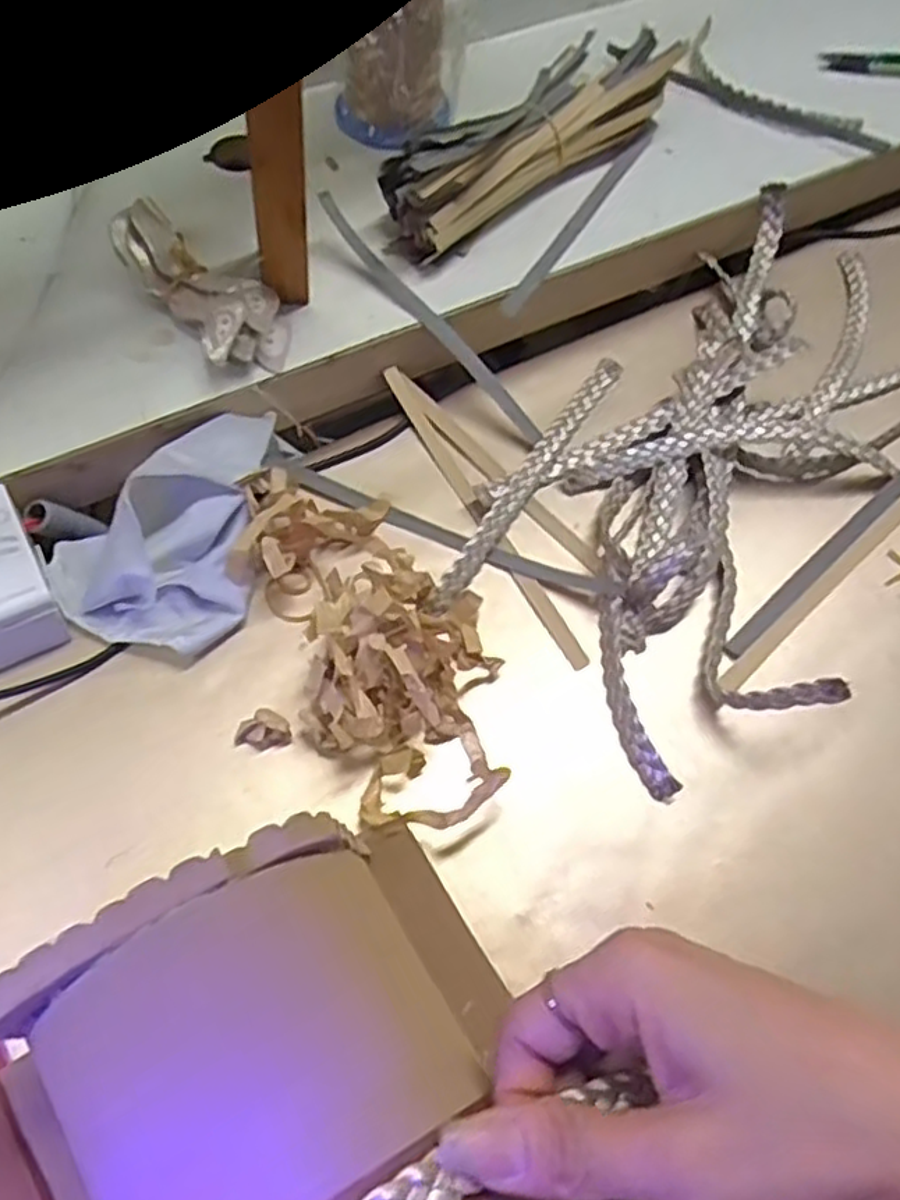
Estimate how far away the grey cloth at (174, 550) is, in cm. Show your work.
Edge pixels: (197, 426), (197, 656)
Actual span ≈ 10.5 cm
Apparent span = 656 - 426 = 230 px
Focal length ≈ 850 px
Distance from the camera = focal length · actual span / apparent span = 850 · 10.5 / 230 = 38.8 cm
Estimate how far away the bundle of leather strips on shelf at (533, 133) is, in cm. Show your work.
Edge pixels: (394, 224), (686, 42)
Actual span ≈ 19.7 cm
Apparent span = √((686 - 394)² + (224 - 42)²) = 344 px
Distance from the camera = focal length · actual span / apparent span = 850 · 19.7 / 344 = 48.7 cm
